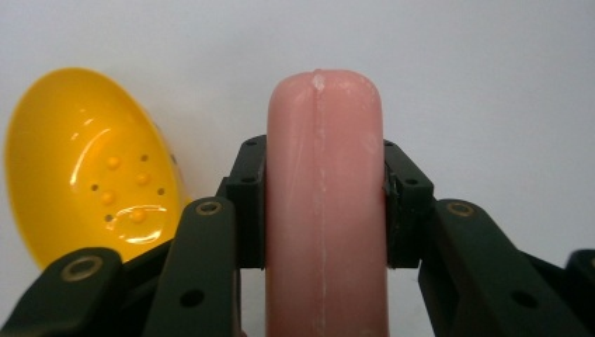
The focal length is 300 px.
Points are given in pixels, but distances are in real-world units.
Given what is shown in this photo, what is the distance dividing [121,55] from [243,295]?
192 mm

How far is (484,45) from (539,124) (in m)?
0.071

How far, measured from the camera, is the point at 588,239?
0.196m

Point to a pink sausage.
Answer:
(323, 211)

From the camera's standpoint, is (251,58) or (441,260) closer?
(441,260)

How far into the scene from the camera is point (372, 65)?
22.7cm

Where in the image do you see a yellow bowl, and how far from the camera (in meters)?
(86, 169), 0.171 meters

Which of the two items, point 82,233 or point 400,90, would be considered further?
point 400,90

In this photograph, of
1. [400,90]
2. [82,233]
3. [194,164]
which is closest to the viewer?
[82,233]

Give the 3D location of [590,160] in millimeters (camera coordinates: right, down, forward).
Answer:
(206, -5, 211)

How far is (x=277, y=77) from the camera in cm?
22.2

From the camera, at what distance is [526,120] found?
0.218 metres

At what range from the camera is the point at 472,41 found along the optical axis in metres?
0.233

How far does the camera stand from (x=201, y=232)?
0.218 ft

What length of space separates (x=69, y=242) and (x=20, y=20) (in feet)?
0.627

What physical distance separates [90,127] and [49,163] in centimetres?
2.8

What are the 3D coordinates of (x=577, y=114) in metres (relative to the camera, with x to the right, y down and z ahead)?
(0.206, -0.039, 0.220)

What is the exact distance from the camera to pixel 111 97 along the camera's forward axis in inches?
6.64

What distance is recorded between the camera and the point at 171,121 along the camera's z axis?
210mm
